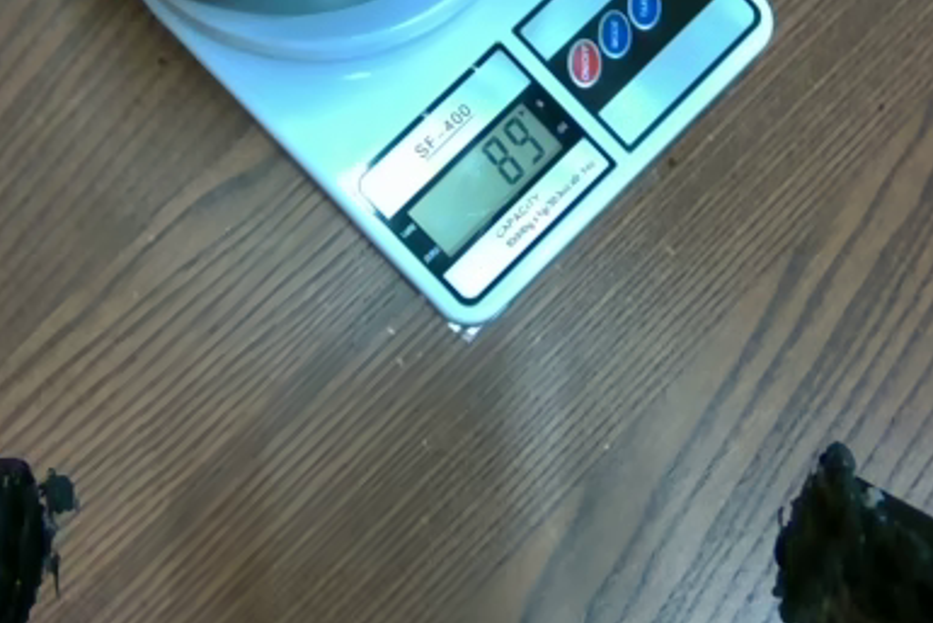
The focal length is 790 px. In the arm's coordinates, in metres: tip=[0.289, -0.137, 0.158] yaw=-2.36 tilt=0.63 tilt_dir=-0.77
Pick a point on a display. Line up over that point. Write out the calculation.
Display: pixel (502, 163)
Going straight down, the gripper lands at: (435, 418)
Gap right in the picture ≈ 0.020 m
Gap up in the picture ≈ 0.081 m
Picture right, in the arm's axes = (cos(yaw), sin(yaw)) = (cos(-2.36), sin(-2.36)) = (-0.710, -0.704)
Picture up, in the arm's axes = (-sin(yaw), cos(yaw)) = (0.704, -0.710)
Move = gap right × picture right + gap up × picture up = 0.020 × (-0.710, -0.704) + 0.081 × (0.704, -0.710) = (0.043, -0.072) m
Target = tip + move = (0.289, -0.137) + (0.043, -0.072) = (0.332, -0.209) m
Distance to move = √(0.043² + (-0.072)²) = 0.084 m
Lined up to begin with (within 0.02 m)? 0.084 ≥ 0.02, so no
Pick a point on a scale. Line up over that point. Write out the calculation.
Scale: pixel (473, 103)
Going straight down, the gripper lands at: (435, 418)
Gap right in the picture ≈ 0.011 m
Gap up in the picture ≈ 0.100 m
Picture right, in the arm's axes = (cos(yaw), sin(yaw)) = (cos(-2.36), sin(-2.36)) = (-0.710, -0.704)
Picture up, in the arm's axes = (-sin(yaw), cos(yaw)) = (0.704, -0.710)
Move = gap right × picture right + gap up × picture up = 0.011 × (-0.710, -0.704) + 0.100 × (0.704, -0.710) = (0.063, -0.079) m
Target = tip + move = (0.289, -0.137) + (0.063, -0.079) = (0.352, -0.216) m
Distance to move = √(0.063² + (-0.079)²) = 0.101 m
Lined up to begin with (within 0.02 m)? 0.101 ≥ 0.02, so no
